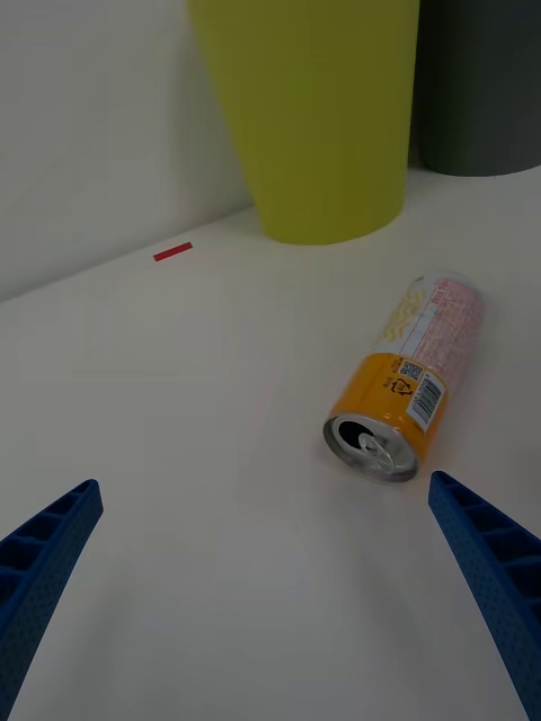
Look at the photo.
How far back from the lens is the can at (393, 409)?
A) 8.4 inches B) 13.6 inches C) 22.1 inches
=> A
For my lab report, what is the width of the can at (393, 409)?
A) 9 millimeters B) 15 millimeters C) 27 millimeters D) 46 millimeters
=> D
